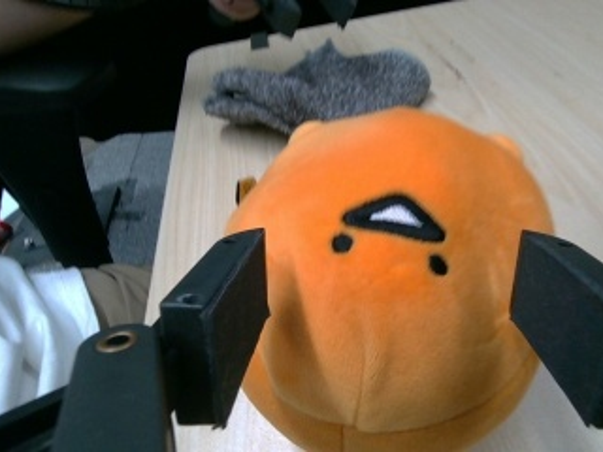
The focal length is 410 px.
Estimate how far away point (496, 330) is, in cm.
10.1
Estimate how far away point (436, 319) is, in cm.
10.3
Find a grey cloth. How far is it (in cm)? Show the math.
Position in the image: (334, 87)
Endpoints: (206, 109), (420, 63)
Apparent span = sqrt((420 - 206)^2 + (109 - 63)^2) = 219 px
True span ≈ 17.7 cm
Depth = focal length * true span / apparent span = 410 * 17.7 / 219 = 33.1 cm
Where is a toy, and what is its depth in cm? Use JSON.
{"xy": [396, 200], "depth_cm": 11.8}
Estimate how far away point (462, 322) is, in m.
0.105
